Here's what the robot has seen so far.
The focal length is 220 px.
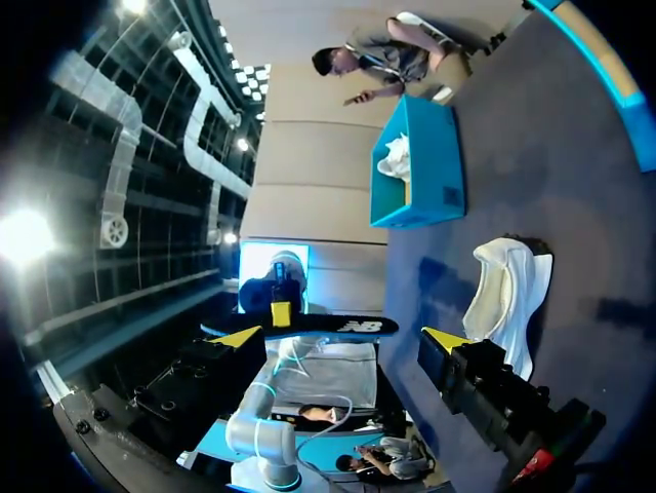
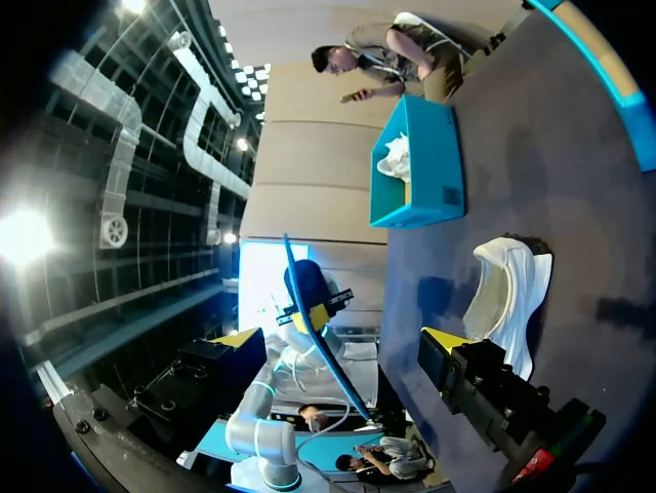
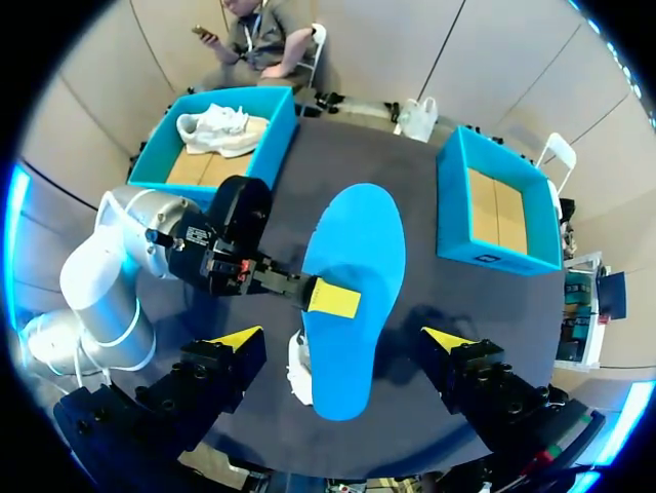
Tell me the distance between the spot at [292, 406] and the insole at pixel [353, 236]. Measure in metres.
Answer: Around 0.42 m
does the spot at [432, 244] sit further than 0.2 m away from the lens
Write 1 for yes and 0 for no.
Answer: 1
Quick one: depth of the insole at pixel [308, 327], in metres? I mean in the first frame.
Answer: Around 0.27 m
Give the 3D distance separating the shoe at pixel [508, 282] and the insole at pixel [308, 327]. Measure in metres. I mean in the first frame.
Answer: Around 0.27 m
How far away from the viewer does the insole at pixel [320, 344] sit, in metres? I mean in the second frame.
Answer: Around 0.23 m
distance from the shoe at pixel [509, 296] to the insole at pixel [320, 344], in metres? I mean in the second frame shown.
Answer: Around 0.24 m
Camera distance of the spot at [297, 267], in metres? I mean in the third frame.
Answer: Around 0.45 m
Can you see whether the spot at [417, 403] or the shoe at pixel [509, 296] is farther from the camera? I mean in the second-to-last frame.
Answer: The spot at [417, 403]
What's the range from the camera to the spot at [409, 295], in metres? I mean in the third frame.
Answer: Around 0.45 m
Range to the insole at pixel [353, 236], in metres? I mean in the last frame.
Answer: Around 0.19 m
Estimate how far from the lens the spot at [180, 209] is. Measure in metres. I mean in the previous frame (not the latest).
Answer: Around 3.94 m
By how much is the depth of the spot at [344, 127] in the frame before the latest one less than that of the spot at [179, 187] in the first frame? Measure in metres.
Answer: 1.46 m
